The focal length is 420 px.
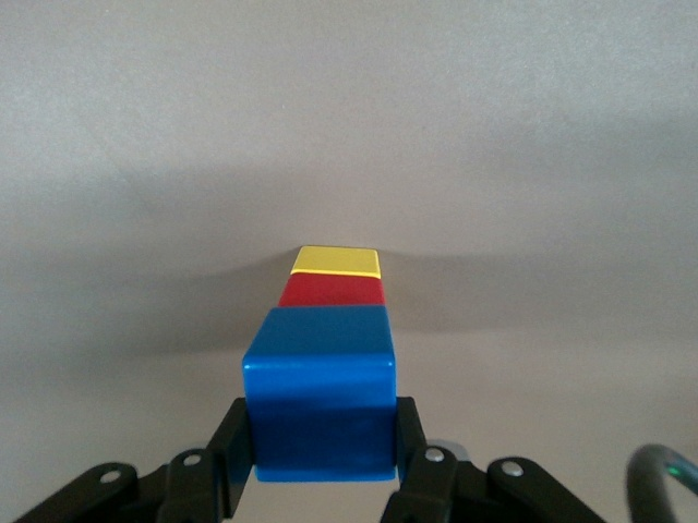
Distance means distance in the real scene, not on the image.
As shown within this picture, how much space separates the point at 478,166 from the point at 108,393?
0.306m

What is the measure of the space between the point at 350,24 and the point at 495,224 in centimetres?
14.6

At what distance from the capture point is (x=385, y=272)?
278 mm

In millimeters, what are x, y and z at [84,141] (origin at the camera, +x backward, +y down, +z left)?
(-254, -74, 162)

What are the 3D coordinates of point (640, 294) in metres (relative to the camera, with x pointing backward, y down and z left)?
(-0.281, 0.021, -0.195)

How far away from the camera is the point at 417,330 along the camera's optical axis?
29.1 cm

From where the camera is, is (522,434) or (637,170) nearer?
(637,170)

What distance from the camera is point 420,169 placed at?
10.11 inches

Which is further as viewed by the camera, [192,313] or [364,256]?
[192,313]

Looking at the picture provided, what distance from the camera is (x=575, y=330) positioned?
290 mm

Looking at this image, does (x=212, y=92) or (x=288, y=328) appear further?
(x=212, y=92)

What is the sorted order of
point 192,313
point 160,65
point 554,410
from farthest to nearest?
1. point 554,410
2. point 192,313
3. point 160,65

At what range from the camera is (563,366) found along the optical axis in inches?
11.78

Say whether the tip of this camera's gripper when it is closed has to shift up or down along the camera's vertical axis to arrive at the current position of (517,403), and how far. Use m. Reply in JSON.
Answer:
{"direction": "down", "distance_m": 0.044}

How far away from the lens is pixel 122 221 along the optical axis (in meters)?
0.269

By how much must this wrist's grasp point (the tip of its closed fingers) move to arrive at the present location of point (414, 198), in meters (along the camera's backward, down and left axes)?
(-0.099, -0.100, -0.050)

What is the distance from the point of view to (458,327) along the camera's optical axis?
290mm

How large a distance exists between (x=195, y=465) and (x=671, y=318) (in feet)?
1.033

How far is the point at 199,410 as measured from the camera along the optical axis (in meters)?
0.315

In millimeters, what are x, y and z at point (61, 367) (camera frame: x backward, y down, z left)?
(-305, 76, 211)

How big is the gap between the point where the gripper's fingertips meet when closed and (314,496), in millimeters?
219

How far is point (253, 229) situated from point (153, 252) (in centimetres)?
6.9

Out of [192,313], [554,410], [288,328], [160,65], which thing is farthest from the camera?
[554,410]

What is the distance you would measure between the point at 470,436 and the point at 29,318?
33.0 cm

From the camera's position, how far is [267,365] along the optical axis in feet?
0.446

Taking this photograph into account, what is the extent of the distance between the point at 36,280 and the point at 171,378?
0.368 feet

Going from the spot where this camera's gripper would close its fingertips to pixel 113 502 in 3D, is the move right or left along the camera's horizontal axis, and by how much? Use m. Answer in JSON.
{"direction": "left", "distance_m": 0.046}
